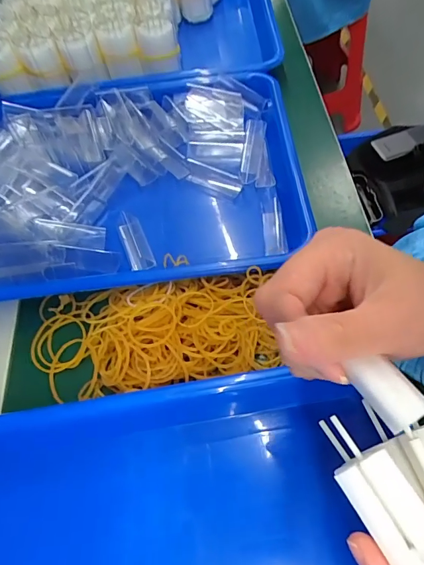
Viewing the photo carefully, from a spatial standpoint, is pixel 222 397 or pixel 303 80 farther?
pixel 303 80

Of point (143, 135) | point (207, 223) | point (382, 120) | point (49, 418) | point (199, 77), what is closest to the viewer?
point (49, 418)

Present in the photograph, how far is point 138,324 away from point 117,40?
31.9cm

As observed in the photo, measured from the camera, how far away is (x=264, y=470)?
23.2cm

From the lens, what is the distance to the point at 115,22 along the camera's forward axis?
43.6cm

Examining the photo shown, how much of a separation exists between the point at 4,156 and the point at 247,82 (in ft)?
0.800

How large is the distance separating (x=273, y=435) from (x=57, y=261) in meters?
0.220

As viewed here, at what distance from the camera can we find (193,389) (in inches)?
9.48

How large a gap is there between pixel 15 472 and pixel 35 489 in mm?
16

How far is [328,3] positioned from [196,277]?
1207mm

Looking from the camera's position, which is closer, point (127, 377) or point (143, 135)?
point (127, 377)

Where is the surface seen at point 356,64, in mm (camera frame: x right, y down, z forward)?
(461, -675, 1340)

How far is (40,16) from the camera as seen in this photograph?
464mm

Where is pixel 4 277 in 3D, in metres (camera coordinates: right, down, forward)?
(-0.161, -0.001, 0.321)

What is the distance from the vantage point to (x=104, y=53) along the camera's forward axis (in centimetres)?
45.9

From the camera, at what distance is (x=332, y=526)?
210 millimetres

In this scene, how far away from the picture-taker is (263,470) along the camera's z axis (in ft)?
0.763

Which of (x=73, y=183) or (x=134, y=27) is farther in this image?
(x=134, y=27)

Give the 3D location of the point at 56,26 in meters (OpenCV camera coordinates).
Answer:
(-0.152, -0.248, 0.442)

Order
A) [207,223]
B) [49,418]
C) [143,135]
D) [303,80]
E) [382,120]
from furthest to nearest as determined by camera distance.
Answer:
1. [382,120]
2. [303,80]
3. [143,135]
4. [207,223]
5. [49,418]

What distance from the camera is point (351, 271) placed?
16.3cm

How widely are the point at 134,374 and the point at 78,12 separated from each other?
38.8cm

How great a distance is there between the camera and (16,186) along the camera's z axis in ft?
1.184
